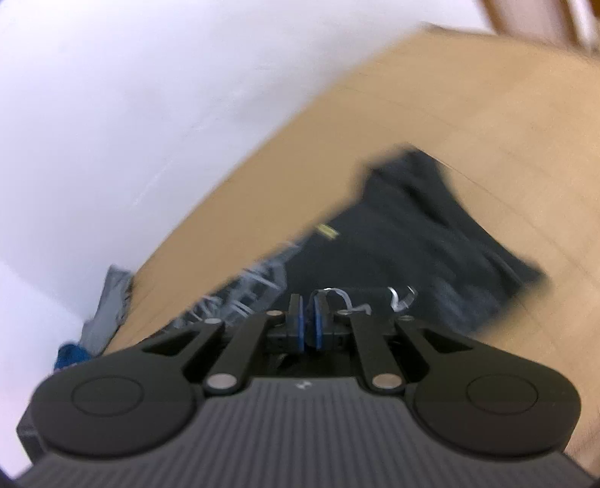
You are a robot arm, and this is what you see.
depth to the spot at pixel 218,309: 43 cm
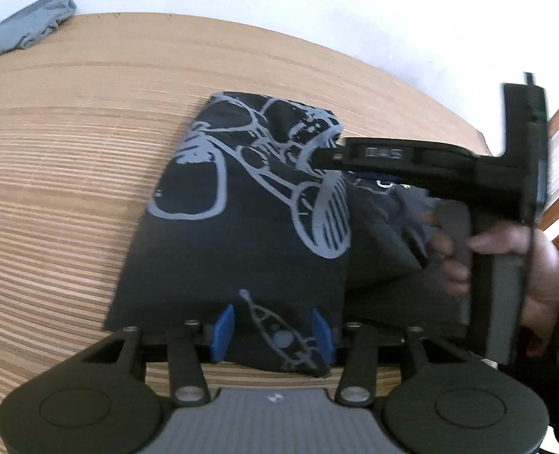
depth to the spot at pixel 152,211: 18 cm
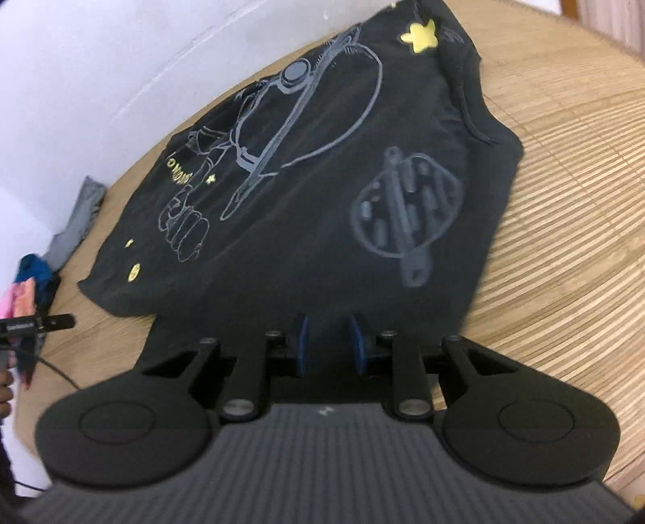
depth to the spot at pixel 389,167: 18 cm
